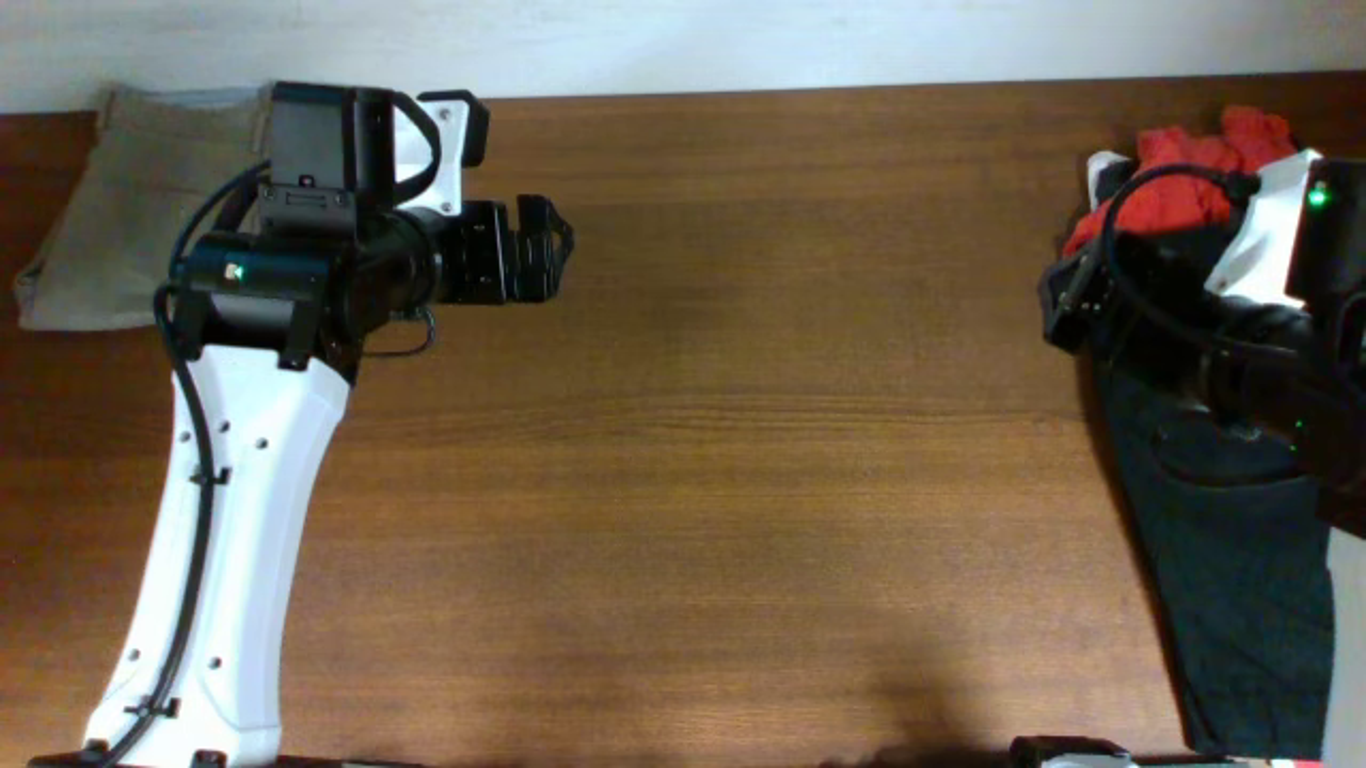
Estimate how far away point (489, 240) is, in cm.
59.8
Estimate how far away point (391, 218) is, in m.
0.560
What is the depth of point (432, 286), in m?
0.580
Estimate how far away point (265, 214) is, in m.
0.493
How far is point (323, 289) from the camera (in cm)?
44.2
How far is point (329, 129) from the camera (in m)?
0.480
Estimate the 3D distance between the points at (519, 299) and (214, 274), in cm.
21.0
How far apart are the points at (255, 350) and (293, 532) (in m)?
0.084
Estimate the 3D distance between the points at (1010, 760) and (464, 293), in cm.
51.2
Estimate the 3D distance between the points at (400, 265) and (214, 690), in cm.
24.3
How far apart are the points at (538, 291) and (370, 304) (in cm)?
15.4
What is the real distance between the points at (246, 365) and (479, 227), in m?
0.200
